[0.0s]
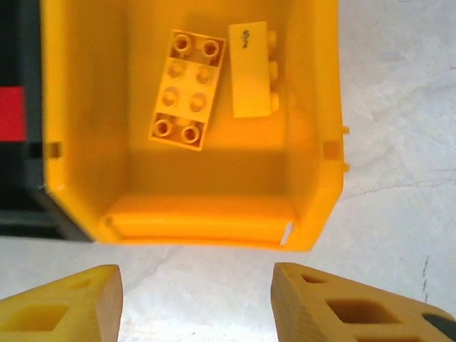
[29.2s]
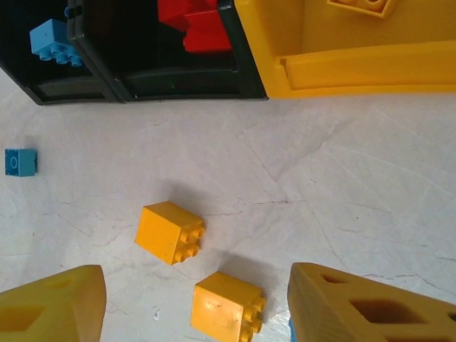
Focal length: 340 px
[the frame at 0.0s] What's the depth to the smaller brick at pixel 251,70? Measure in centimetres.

Roughly 17.3 cm.

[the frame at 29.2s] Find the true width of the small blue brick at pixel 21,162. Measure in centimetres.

About 3.9 cm, judging by the image.

